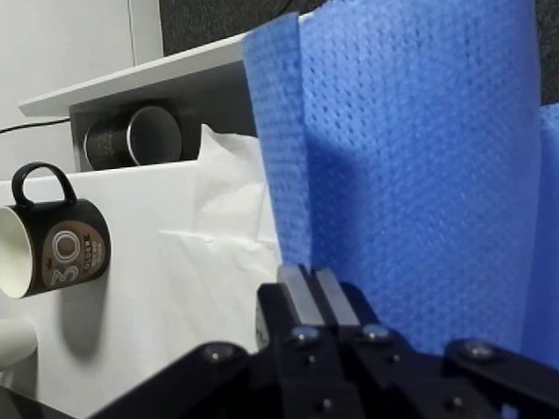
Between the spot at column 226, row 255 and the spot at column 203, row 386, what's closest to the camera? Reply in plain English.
Looks like the spot at column 203, row 386.
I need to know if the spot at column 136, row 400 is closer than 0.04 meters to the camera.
No.
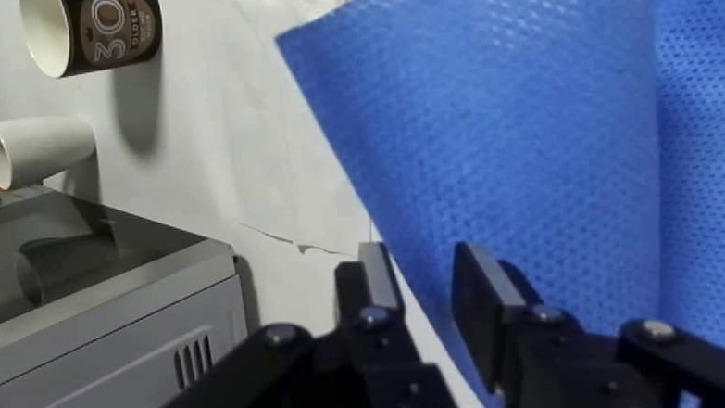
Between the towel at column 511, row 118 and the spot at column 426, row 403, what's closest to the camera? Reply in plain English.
Looks like the spot at column 426, row 403.
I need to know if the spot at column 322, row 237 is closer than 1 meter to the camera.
Yes.
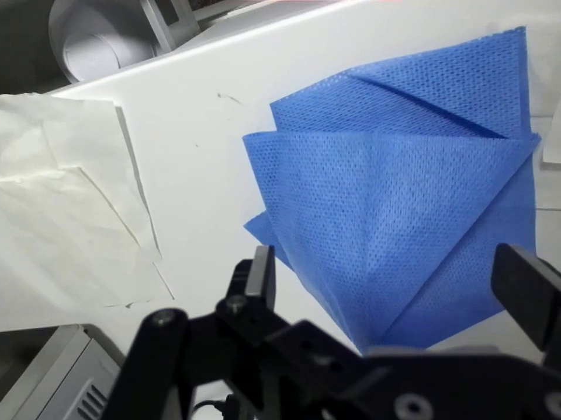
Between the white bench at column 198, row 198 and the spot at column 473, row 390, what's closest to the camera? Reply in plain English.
Looks like the spot at column 473, row 390.
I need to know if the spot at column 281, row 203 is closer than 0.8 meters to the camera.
Yes.
